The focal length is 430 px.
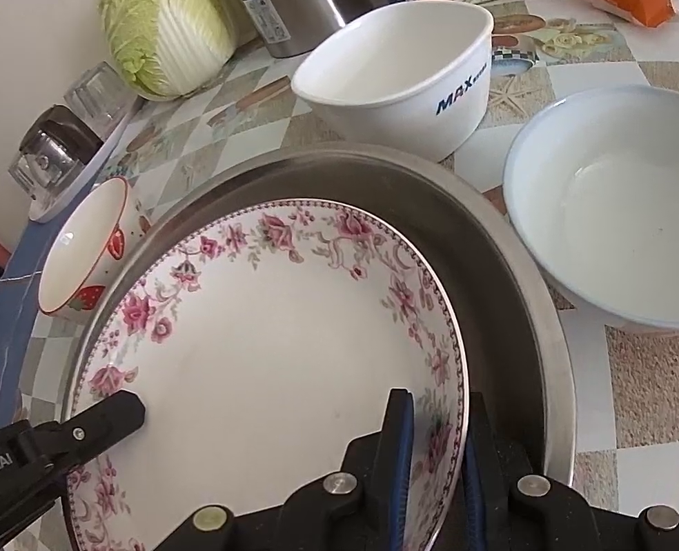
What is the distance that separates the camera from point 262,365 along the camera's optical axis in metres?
0.173

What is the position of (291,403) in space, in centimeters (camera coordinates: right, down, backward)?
(-2.0, 4.9, -15.8)

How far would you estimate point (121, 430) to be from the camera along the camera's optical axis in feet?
0.532

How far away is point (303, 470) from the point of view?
0.469ft

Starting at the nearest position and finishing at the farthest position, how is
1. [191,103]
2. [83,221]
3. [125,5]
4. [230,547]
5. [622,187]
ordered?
[230,547], [622,187], [83,221], [125,5], [191,103]

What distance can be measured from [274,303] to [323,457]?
0.069m

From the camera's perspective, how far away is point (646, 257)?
0.463ft

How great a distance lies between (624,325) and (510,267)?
40 millimetres

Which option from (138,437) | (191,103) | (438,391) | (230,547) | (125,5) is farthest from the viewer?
(191,103)

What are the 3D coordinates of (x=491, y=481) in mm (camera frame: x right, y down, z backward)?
(29, 42, -74)

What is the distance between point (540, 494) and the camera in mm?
66

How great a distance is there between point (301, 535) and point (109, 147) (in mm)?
591

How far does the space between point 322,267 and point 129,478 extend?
0.135 meters

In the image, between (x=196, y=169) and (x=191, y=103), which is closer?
(x=196, y=169)

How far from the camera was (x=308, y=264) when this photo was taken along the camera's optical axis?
17.9cm

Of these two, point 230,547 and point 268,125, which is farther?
point 268,125

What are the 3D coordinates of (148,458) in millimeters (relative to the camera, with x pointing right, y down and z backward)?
(-94, 82, -172)

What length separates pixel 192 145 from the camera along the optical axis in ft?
1.267

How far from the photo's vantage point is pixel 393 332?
14.7 cm

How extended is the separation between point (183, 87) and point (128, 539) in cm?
45.5

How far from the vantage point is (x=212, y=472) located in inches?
6.30

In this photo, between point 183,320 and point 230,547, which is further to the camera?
point 183,320

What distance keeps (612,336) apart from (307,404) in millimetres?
125
